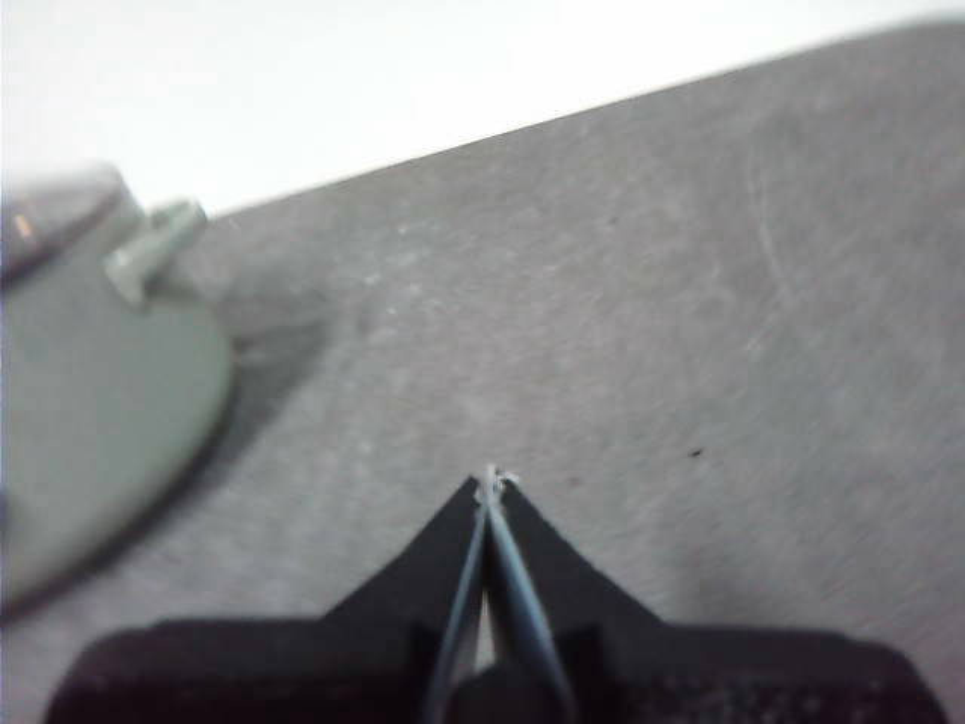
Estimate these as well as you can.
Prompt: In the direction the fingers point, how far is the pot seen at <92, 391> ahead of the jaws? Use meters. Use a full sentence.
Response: Ignoring sideways offset, the pot seen at <92, 391> is ahead of the fingertips along the tool axis by 0.169 meters.

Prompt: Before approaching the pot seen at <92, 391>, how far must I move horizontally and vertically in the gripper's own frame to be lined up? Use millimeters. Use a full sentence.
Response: The in-plane displacement from the gripper axis to the pot seen at <92, 391> amounts to 182 millimeters to the left and 53 millimeters down.

